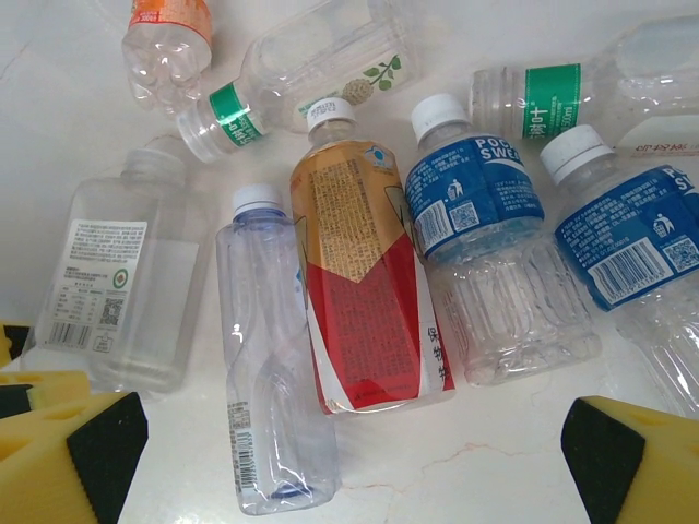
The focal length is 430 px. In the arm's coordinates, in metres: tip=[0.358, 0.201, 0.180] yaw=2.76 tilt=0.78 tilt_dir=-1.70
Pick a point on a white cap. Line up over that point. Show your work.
White cap: pixel (579, 146)
Going straight down, the gripper lands at: (404, 401)
Offset right in the image ≈ 0.089 m
Offset up in the image ≈ 0.122 m
Image right, in the arm's axes = (cos(yaw), sin(yaw)) = (cos(2.76), sin(2.76)) = (-0.928, 0.372)
Image up, in the arm's axes = (-sin(yaw), cos(yaw)) = (-0.372, -0.928)
Move = offset right × image right + offset up × image up = 0.089 × (-0.928, 0.372) + 0.122 × (-0.372, -0.928) = (-0.128, -0.080) m
Target = tip + move = (0.358, 0.201) + (-0.128, -0.080) = (0.230, 0.121) m
Length of the move = √((-0.128)² + (-0.080)²) = 0.151 m
Already lined up (within 0.02 m)? 0.151 ≥ 0.02, so no
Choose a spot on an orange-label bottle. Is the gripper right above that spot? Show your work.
Orange-label bottle: pixel (379, 355)
Going straight down, the gripper lands at: (404, 401)
Offset right in the image ≈ -0.011 m
Offset up in the image ≈ 0.019 m
Image right, in the arm's axes = (cos(yaw), sin(yaw)) = (cos(2.76), sin(2.76)) = (-0.928, 0.372)
Image up, in the arm's axes = (-sin(yaw), cos(yaw)) = (-0.372, -0.928)
Move = offset right × image right + offset up × image up = -0.011 × (-0.928, 0.372) + 0.019 × (-0.372, -0.928) = (0.003, -0.022) m
Target = tip + move = (0.358, 0.201) + (0.003, -0.022) = (0.361, 0.179) m
Length of the move = √(0.003² + (-0.022)²) = 0.022 m
Lined up (within 0.02 m)? 0.022 ≥ 0.02, so no
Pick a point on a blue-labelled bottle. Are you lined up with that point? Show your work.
Blue-labelled bottle: pixel (510, 306)
Going straight down, the gripper lands at: (404, 401)
Offset right in the image ≈ 0.048 m
Offset up in the image ≈ 0.041 m
Image right, in the arm's axes = (cos(yaw), sin(yaw)) = (cos(2.76), sin(2.76)) = (-0.928, 0.372)
Image up, in the arm's axes = (-sin(yaw), cos(yaw)) = (-0.372, -0.928)
Move = offset right × image right + offset up × image up = 0.048 × (-0.928, 0.372) + 0.041 × (-0.372, -0.928) = (-0.060, -0.020) m
Target = tip + move = (0.358, 0.201) + (-0.060, -0.020) = (0.298, 0.181) m
Length of the move = √((-0.060)² + (-0.020)²) = 0.063 m
Lined up (within 0.02 m)? 0.063 ≥ 0.02, so no
